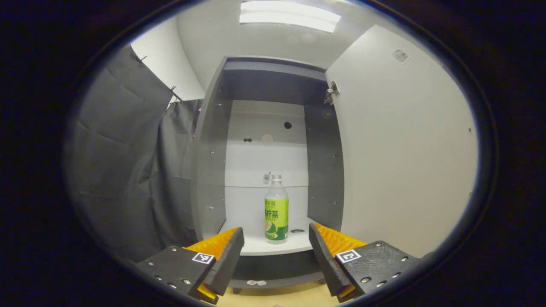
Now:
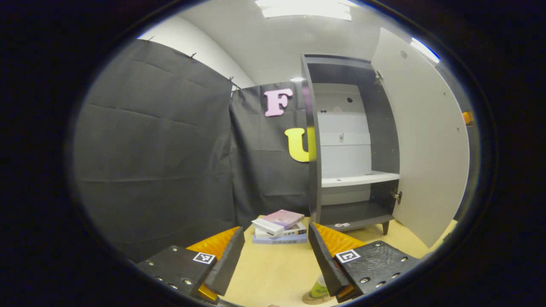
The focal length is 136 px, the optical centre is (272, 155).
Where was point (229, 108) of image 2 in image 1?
[159, 123]
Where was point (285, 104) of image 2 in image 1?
hidden
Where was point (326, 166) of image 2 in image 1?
[238, 215]
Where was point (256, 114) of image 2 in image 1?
[185, 134]
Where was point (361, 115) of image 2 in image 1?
[301, 147]
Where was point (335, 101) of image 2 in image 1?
[267, 127]
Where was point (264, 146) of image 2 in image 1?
[184, 174]
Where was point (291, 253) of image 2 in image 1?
hidden
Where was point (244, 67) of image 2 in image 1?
[201, 77]
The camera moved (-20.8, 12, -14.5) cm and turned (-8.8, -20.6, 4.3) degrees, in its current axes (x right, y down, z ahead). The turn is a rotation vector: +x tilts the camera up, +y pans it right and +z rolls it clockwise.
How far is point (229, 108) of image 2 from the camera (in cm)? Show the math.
Match in image 1: (159, 123)
Lens distortion: too large to triangulate
Depth by eye ≈ 121.6 cm
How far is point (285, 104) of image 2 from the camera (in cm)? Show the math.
Match in image 1: hidden, so can't triangulate
Depth by eye ≈ 118.3 cm
